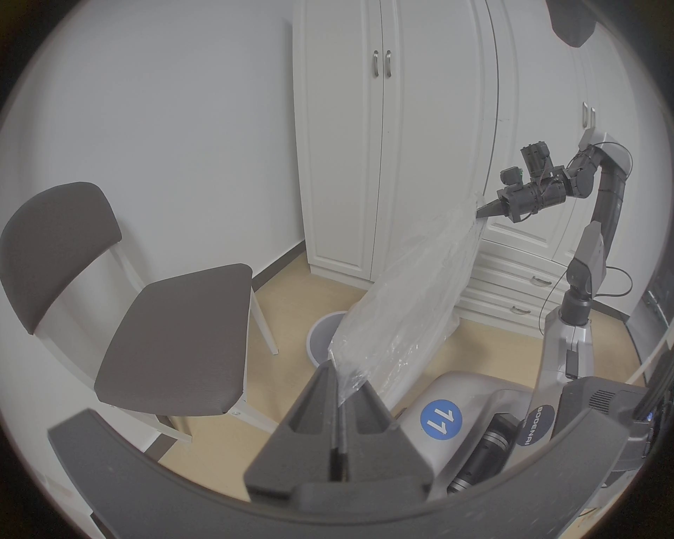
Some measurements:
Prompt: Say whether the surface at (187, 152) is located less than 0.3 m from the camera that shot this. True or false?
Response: false

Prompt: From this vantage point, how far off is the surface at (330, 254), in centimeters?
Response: 99.6 cm

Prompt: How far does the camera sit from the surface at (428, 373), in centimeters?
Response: 61.8 cm

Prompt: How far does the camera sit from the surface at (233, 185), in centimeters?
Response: 72.2 cm

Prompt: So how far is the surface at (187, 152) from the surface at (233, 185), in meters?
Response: 0.259 m

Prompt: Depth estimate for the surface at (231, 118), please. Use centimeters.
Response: 57.0 cm

